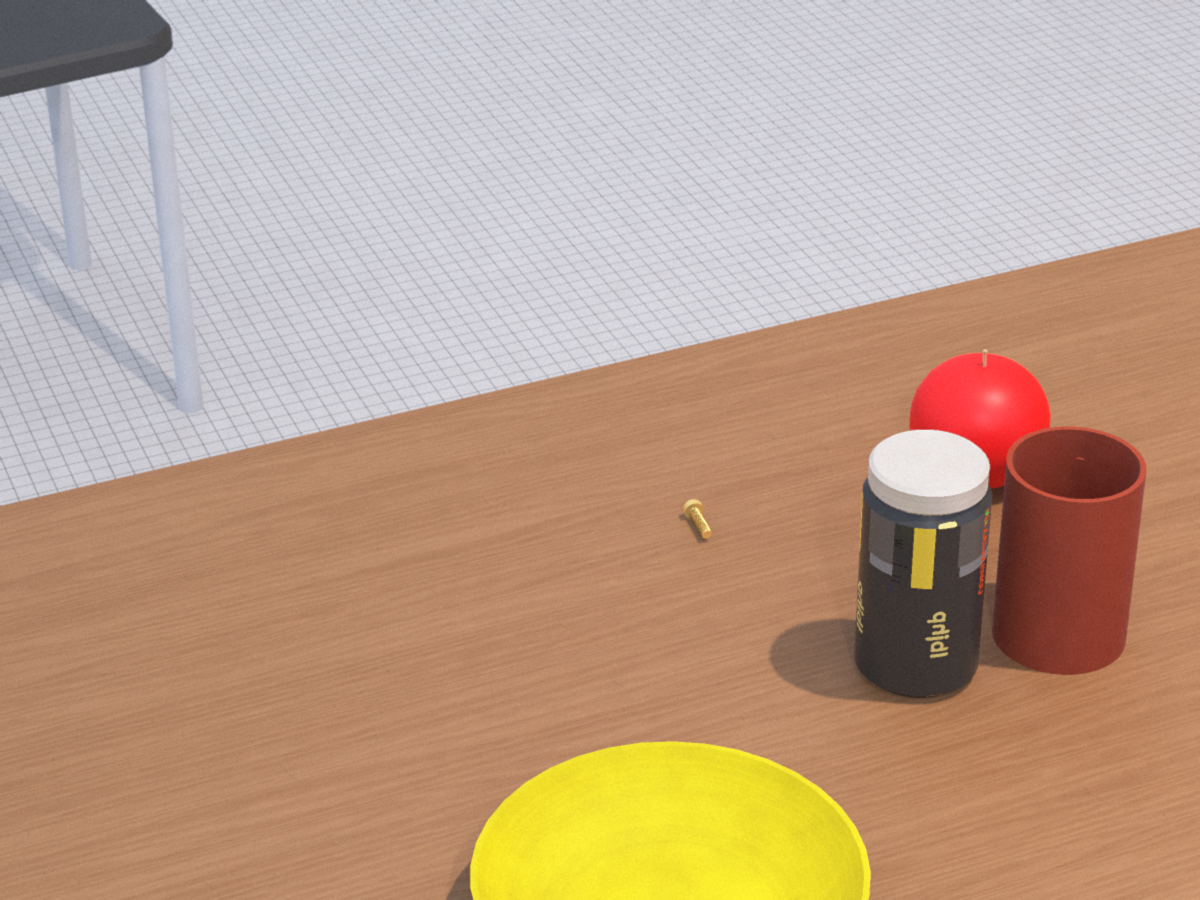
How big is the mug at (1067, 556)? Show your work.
True span ≈ 13.2 cm
Opposite edges: (1058, 673), (1079, 427)
Apparent span = √((1079 - 1058)² + (673 - 427)²) = 247 px
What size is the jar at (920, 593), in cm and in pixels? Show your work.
True span ≈ 14.2 cm
Opposite edges: (915, 697), (930, 430)
Apparent span = √((930 - 915)² + (697 - 430)²) = 267 px
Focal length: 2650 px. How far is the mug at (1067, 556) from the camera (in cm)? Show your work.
Depth = focal length × true span / apparent span = 2650 × 13.2 / 247 = 141.6 cm
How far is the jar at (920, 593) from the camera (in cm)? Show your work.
Depth = focal length × true span / apparent span = 2650 × 14.2 / 267 = 140.9 cm
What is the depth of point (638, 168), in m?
3.482
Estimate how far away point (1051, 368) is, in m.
1.683
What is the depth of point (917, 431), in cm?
137.7
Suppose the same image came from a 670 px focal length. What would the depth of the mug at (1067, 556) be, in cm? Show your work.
Depth = focal length × true span / apparent span = 670 × 13.2 / 247 = 35.8 cm
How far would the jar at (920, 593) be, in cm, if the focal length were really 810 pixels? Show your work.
Depth = focal length × true span / apparent span = 810 × 14.2 / 267 = 43.1 cm
